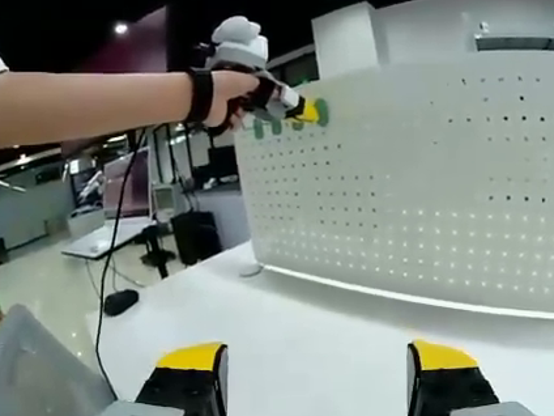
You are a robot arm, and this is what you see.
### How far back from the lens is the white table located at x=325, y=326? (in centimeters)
38.5

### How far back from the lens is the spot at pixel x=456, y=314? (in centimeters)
32.5

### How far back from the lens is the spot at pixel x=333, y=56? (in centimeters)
260.6

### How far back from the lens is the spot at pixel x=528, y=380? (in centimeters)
16.0

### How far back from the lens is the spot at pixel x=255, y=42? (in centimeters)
31.2

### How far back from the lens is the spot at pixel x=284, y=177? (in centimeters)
52.8

